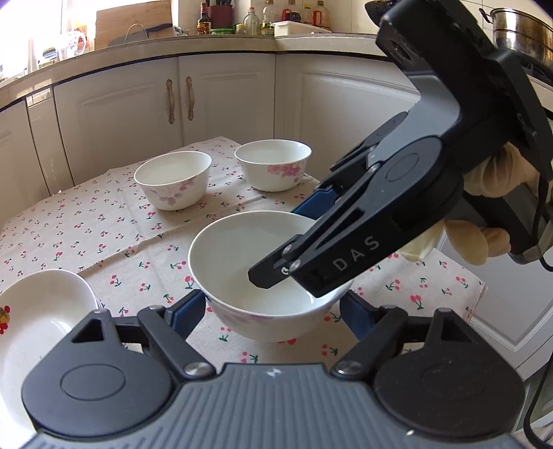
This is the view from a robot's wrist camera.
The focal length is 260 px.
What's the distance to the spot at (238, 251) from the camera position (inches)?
7.7 inches
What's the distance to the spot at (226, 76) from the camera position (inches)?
28.5 inches
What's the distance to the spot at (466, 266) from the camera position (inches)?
21.5 inches
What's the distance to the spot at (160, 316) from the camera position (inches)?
3.7 inches
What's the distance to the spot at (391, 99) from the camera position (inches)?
22.3 inches
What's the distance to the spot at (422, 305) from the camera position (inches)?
8.1 inches
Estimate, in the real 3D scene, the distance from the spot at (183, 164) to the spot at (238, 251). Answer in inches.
9.3 inches
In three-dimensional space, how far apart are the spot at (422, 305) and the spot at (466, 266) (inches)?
20.0 inches
